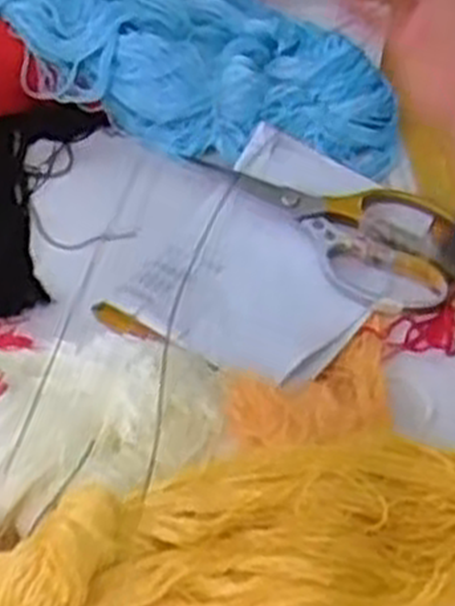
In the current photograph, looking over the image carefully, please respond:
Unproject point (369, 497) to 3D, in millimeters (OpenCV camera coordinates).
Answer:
(75, 101, 548)

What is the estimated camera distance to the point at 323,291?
68.4 centimetres

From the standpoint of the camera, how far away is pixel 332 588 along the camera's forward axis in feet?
1.694

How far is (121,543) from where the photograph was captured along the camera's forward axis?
0.508 m

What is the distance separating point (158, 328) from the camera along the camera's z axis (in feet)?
2.116

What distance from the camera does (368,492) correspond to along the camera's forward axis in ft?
1.798

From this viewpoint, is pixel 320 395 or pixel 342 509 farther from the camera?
pixel 320 395

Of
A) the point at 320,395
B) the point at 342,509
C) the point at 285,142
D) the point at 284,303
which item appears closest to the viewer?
the point at 342,509

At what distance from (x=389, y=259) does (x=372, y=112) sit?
0.439 feet

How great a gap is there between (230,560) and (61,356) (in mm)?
166

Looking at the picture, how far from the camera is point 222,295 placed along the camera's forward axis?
68.5cm

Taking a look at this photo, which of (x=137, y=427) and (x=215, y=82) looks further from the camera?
(x=215, y=82)

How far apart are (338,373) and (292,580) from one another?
0.160 metres

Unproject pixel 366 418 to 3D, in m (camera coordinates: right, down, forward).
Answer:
(0.080, 0.065, 0.594)

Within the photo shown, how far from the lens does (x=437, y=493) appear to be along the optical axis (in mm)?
562

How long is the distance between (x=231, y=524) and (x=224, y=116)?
0.337 meters

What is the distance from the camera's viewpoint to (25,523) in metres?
0.546

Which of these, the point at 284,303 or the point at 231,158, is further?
the point at 231,158

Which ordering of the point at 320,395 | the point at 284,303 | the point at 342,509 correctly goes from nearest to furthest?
the point at 342,509
the point at 320,395
the point at 284,303

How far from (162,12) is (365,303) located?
28.5cm

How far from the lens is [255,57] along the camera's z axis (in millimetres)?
781

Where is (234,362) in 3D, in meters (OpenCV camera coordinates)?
(0.004, 0.035, 0.625)

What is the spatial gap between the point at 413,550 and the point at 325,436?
2.93 inches
